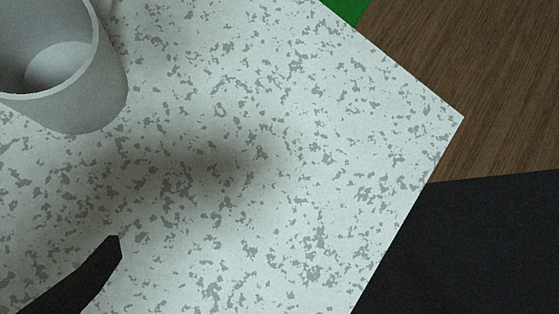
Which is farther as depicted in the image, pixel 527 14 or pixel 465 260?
pixel 527 14

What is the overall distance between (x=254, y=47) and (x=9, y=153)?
0.20m

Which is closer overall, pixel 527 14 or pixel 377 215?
pixel 377 215

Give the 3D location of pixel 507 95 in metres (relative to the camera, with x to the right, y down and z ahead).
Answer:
(0.848, -0.229, 1.414)

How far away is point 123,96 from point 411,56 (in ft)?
4.11

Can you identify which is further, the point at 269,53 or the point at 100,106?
the point at 269,53

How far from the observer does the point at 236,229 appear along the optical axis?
0.982 feet

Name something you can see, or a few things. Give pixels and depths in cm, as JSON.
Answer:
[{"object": "mug", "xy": [52, 57], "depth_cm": 28.3}]

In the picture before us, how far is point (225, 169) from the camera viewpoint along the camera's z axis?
0.30m

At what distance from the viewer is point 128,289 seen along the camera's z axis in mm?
277

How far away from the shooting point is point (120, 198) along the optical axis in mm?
284

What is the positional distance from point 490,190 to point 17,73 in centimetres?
64.2

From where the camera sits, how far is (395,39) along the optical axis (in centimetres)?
134.1

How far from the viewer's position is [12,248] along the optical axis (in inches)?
10.41

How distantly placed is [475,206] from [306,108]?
44.2 centimetres

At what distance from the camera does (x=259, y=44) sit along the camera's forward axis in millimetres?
324

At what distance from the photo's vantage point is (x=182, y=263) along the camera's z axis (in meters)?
0.29

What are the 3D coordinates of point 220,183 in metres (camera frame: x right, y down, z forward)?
(-0.047, 0.021, 0.301)
